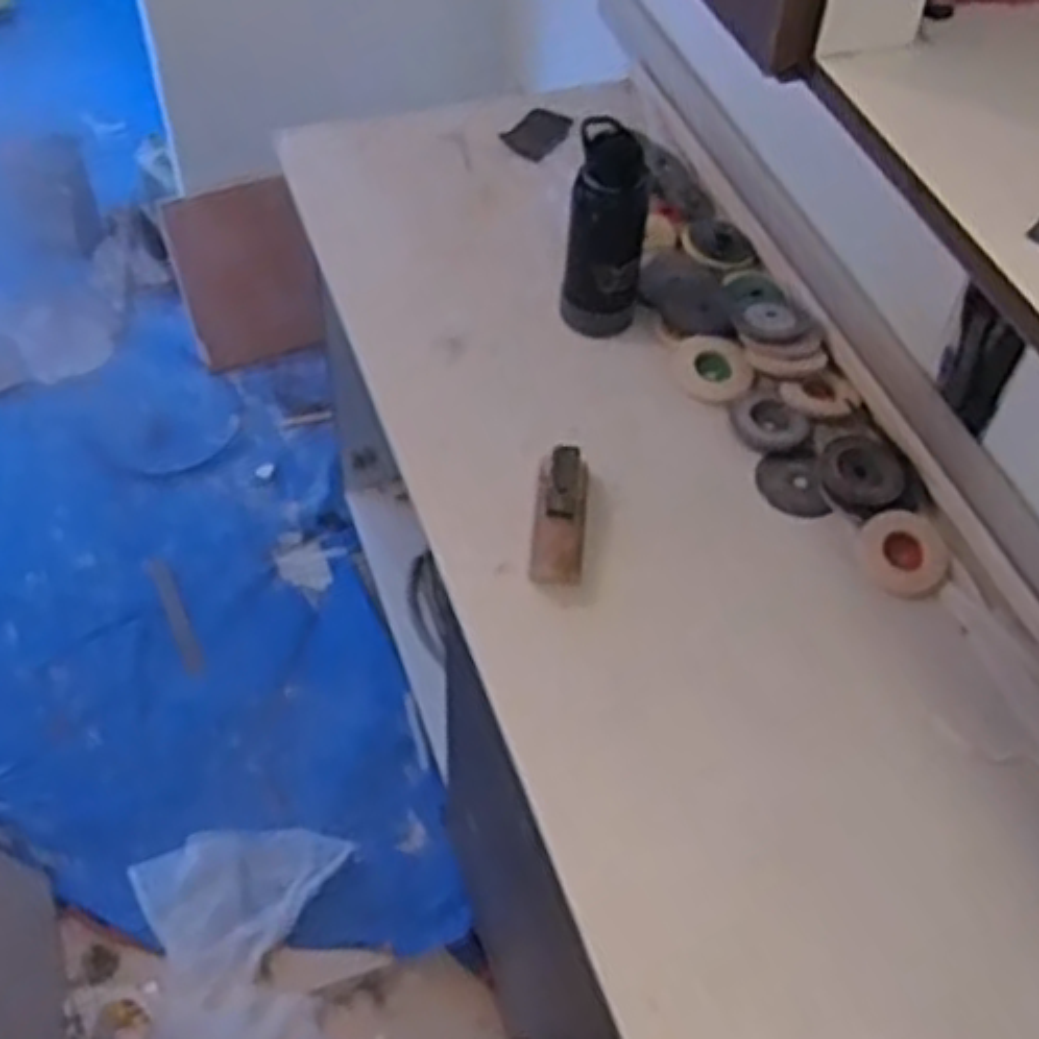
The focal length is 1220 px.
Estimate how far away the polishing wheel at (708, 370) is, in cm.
146.4
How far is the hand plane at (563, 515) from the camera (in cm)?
127.7
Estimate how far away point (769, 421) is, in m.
1.399
